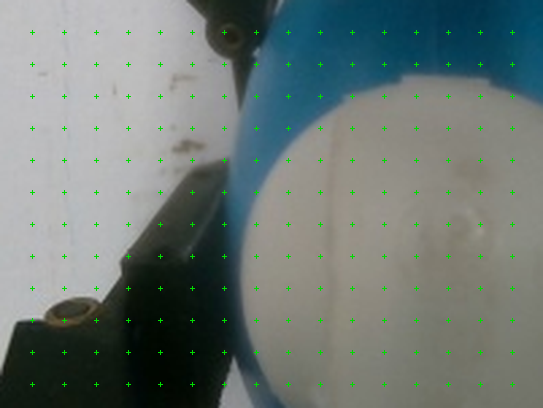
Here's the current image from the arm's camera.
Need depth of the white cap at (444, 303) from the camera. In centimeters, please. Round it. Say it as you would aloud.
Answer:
Five centimetres.
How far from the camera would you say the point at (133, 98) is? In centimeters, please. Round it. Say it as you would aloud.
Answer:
Thirty centimetres.
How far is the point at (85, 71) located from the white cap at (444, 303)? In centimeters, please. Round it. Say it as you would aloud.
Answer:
Twenty-eight centimetres.
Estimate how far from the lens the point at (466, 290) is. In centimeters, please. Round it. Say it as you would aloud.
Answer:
Five centimetres.
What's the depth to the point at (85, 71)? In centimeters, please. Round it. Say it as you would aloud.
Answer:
Thirty centimetres.
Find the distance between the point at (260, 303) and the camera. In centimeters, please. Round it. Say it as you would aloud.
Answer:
Six centimetres.
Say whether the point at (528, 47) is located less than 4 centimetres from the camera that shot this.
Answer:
Nope.
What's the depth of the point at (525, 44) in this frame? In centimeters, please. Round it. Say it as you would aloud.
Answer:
Seven centimetres.
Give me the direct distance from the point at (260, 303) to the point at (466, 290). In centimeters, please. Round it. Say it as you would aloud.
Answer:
Two centimetres.
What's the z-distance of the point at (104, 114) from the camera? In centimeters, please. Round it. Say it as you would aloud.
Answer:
Thirty centimetres.
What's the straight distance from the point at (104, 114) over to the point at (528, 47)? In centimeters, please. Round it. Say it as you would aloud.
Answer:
Twenty-six centimetres.
